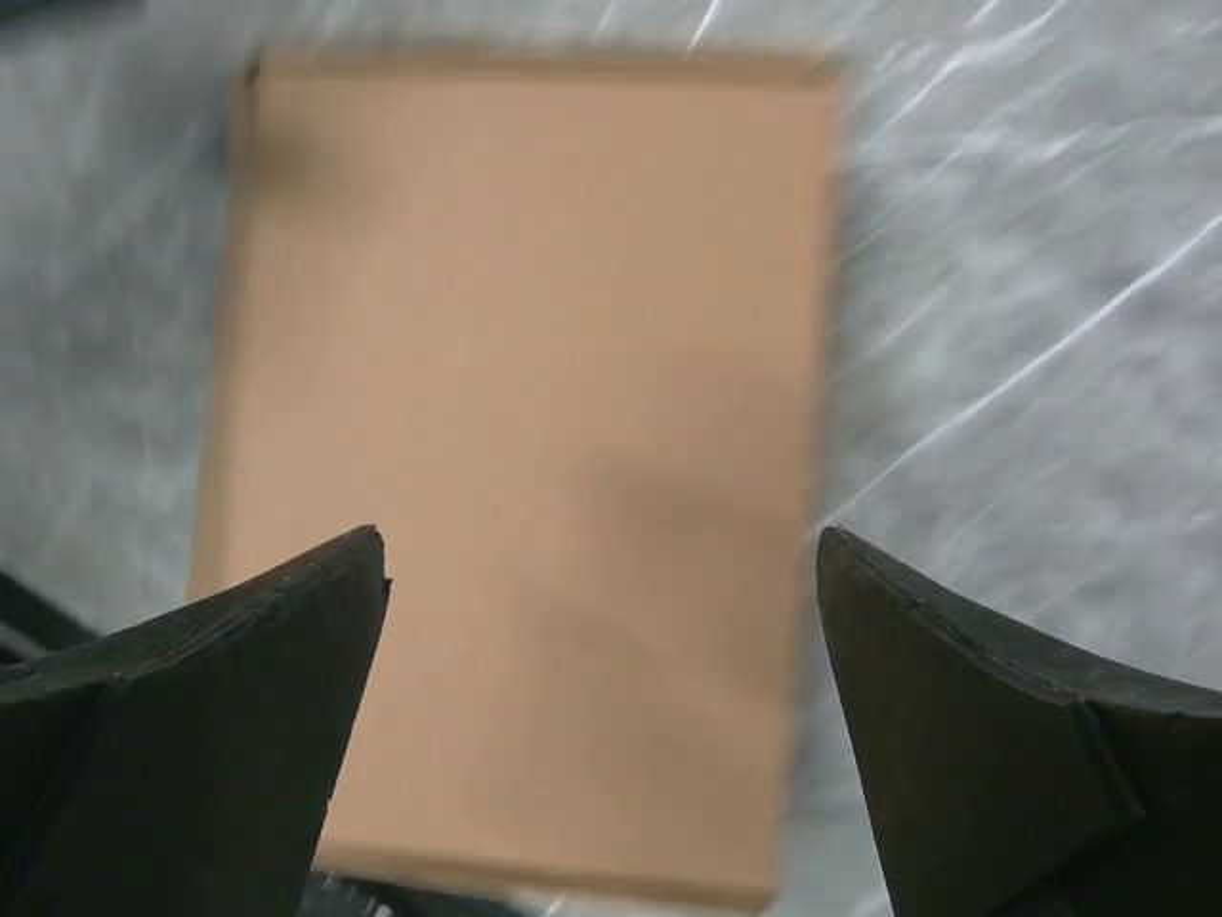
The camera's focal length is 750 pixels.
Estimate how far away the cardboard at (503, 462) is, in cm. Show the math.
Real size ≈ 19.0 cm
Edges: (206, 440), (808, 486)
Apparent size = √((808 - 206)² + (486 - 440)²) = 604 px
Depth = focal length · real size / apparent size = 750 · 19.0 / 604 = 23.6 cm
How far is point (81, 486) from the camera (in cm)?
31.8
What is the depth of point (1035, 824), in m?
0.070
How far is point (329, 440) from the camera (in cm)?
23.4
